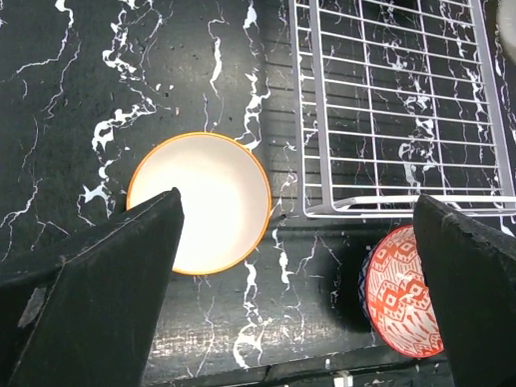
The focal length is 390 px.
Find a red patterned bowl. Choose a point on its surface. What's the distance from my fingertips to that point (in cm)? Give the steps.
Where the fingertips would meet: at (296, 199), depth ≈ 14.9 cm
Red patterned bowl: at (398, 299), depth ≈ 40.2 cm
Forward = object depth - fingertip depth = 40.2 - 14.9 = 25.3 cm
Right of the fingertips ≈ 10.2 cm
Down from the fingertips ≈ 13.5 cm
Total distance = √(forward² + right² + down²) = √(25.3² + 10.2² + 13.5²) = 30.4 cm
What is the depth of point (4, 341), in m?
0.06
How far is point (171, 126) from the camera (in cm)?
36.1
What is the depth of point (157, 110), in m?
0.36
